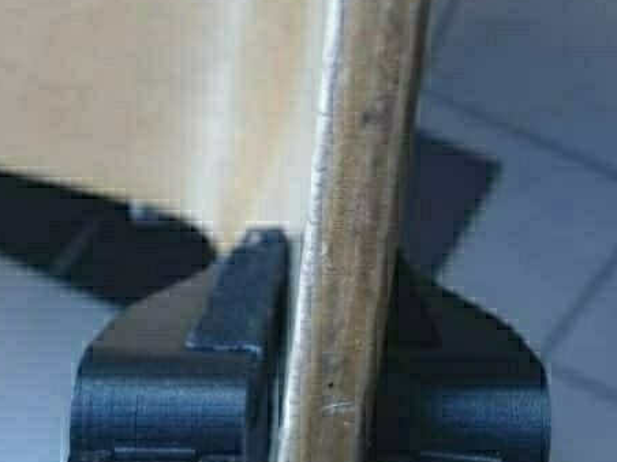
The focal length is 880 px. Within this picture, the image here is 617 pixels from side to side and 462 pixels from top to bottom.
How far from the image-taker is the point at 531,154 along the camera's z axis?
0.895m

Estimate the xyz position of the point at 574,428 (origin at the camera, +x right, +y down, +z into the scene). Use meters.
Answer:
(0.337, 0.252, 1.121)

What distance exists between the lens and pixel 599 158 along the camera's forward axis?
0.880 meters

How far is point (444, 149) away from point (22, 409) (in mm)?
494

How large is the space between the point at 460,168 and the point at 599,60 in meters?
0.183

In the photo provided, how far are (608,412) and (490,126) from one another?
43.3 centimetres

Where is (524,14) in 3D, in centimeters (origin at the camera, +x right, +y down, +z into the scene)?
(20.0, -20.1, 80.6)

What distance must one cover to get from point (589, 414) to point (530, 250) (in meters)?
0.270

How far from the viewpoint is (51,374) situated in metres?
0.906

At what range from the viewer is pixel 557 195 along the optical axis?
0.918 metres

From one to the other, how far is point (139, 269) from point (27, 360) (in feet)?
0.596

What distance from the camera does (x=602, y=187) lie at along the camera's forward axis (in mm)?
900

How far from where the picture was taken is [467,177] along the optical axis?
930mm

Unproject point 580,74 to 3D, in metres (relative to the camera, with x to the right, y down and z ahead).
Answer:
(0.259, -0.150, 0.830)

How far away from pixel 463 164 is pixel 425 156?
0.041 m

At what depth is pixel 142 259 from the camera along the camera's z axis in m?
1.034

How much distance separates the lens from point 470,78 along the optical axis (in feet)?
2.814

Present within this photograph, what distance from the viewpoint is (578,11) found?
0.792 metres
